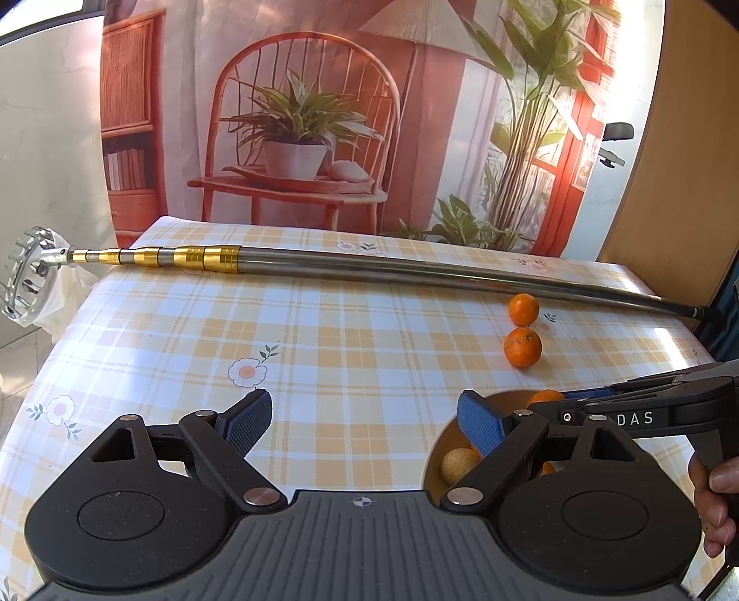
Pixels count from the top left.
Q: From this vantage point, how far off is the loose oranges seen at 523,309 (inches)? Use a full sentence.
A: The estimated depth of the loose oranges seen at 523,309 from the camera is 13.6in.
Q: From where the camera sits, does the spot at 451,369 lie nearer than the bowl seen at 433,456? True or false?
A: false
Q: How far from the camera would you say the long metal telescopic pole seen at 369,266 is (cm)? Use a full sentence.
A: The distance between the lens and the long metal telescopic pole seen at 369,266 is 37.3cm.
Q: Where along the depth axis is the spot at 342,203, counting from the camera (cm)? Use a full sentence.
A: The distance between the lens and the spot at 342,203 is 76.3cm.
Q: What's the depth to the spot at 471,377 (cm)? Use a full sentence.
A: From the viewpoint of this photo, the spot at 471,377 is 29.0cm away.
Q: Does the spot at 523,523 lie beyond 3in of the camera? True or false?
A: false
